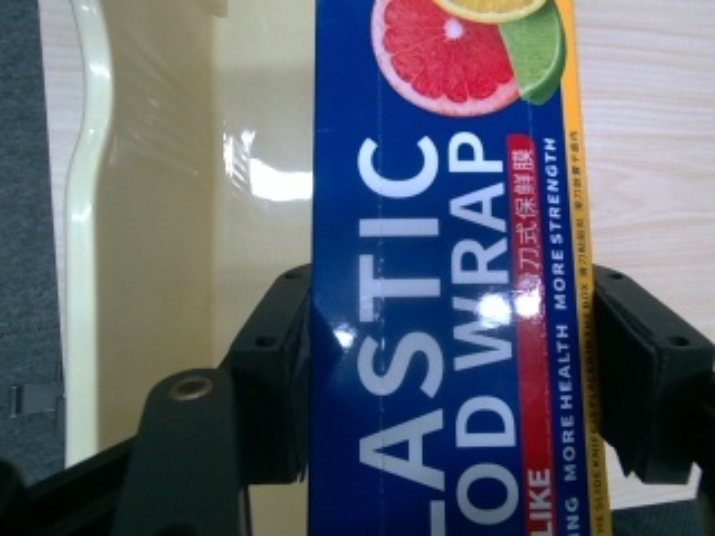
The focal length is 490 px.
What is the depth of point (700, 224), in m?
0.379
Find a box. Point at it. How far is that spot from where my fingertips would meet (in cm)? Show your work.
Where the fingertips would meet: at (441, 300), depth ≈ 11.4 cm
Box: at (456, 445), depth ≈ 8.2 cm
Forward = object depth − fingertip depth = 8.2 − 11.4 = -3.2 cm
Right of the fingertips ≈ 0.0 cm
Down from the fingertips ≈ 2.3 cm
Total distance = √(forward² + right² + down²) = √((-3.2)² + 0.0² + 2.3²) = 3.9 cm
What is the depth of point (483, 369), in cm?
8.5
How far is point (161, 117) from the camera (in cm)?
22.9
